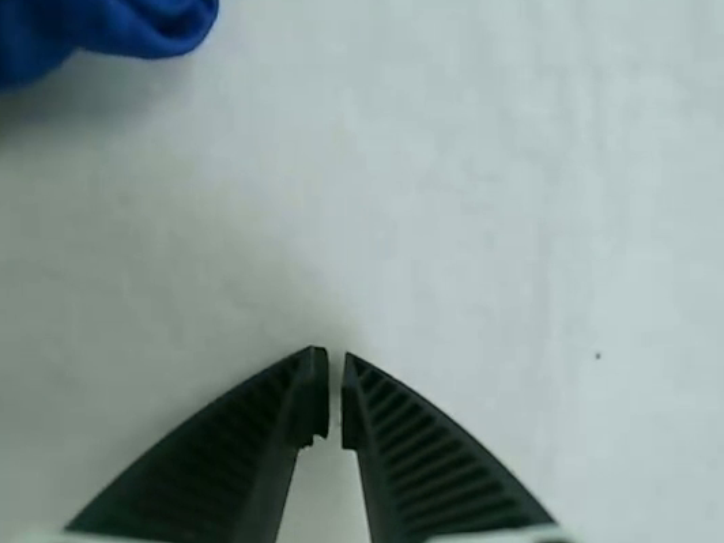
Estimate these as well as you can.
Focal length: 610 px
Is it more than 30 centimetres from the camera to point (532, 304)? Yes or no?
no

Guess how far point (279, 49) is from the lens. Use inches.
approx. 5 inches

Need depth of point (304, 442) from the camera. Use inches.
approx. 5 inches

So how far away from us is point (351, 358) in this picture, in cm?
approx. 12 centimetres

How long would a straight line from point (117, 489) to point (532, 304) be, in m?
approx. 0.08 metres

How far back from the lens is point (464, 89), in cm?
approx. 12 centimetres

